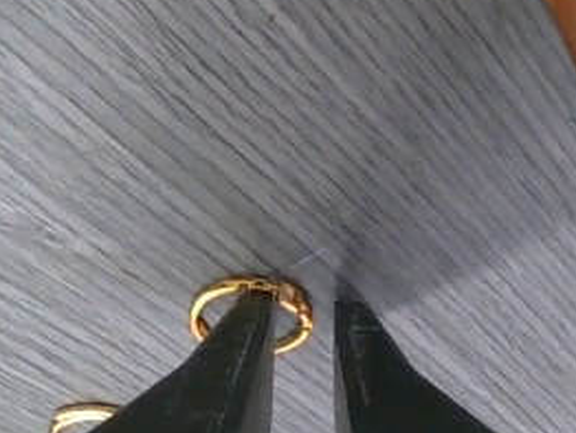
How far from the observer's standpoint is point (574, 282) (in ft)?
0.48

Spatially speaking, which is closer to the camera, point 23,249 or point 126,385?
point 23,249

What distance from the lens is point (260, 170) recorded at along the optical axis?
5.06 inches

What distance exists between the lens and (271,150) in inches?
4.95

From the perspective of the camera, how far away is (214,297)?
5.81 inches

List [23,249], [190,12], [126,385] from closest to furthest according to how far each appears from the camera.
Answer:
[190,12] → [23,249] → [126,385]

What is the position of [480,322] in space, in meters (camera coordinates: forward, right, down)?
(0.154, 0.035, 0.019)

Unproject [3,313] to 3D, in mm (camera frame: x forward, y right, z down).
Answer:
(150, -49, 17)

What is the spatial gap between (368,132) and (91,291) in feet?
0.18

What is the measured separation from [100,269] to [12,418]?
0.05 meters

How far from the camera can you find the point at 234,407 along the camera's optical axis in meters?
0.09

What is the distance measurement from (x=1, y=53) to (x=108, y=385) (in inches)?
2.93

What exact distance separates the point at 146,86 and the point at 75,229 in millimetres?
30

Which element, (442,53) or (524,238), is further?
(524,238)

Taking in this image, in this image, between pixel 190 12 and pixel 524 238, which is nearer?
pixel 190 12

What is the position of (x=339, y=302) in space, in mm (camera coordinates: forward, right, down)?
(138, 8, 14)

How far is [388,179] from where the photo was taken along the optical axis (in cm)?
13.0

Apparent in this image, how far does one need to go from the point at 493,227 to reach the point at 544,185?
11 mm

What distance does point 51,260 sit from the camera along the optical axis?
0.14 meters

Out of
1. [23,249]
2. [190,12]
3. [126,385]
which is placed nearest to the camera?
[190,12]

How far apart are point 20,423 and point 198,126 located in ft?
0.28

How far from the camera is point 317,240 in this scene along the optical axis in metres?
0.14

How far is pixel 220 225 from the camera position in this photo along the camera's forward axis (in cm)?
13.6
